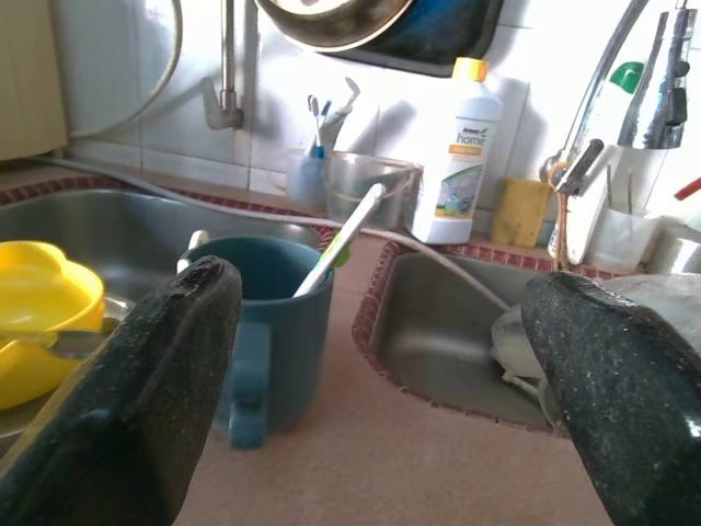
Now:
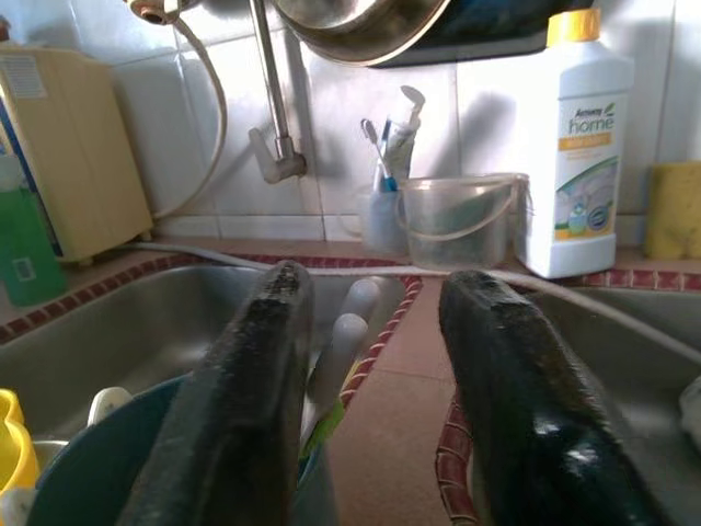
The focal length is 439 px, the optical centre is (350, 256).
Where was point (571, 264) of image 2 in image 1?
[441, 235]
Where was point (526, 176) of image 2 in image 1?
[422, 167]
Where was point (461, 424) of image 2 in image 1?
[367, 316]
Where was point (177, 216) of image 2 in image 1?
[96, 140]
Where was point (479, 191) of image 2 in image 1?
[388, 170]
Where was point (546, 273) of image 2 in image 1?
[424, 239]
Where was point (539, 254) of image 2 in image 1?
[421, 225]
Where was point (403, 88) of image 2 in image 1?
[346, 78]
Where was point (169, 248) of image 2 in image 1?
[90, 169]
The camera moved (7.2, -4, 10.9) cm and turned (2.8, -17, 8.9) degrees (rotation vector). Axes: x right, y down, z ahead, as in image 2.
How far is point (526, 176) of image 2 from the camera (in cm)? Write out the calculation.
In image 1: (422, 167)
Lens distortion: small
Corrected for the turn = (422, 167) rotated by (-2.8, 17, -8.9) degrees = (550, 160)
Parallax in x = 550 - 526 = 24 px
Pixels from centre = 550 - 350 = 200 px
Depth = (focal length * move right - pixels from centre * move ahead) / parallax = (439 * 7.2 - 200 * 10.9) / 24 = (3160.8 - 2180) / 24 = 980.8 / 24 = 40.9 cm
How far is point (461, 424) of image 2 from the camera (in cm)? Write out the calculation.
In image 1: (367, 316)
Lens distortion: small
Corrected for the turn = (367, 316) rotated by (-2.8, 17, -8.9) degrees = (515, 328)
Parallax in y = 328 - 424 = -96 px
Pixels from centre = 328 - 256 = 72 px
Depth = (focal length * move down - pixels from centre * move ahead) / parallax = (439 * (-4) - 72 * 10.9) / (-96) = (-1756 - 784.8) / (-96) = -2540.8 / (-96) = 26.5 cm
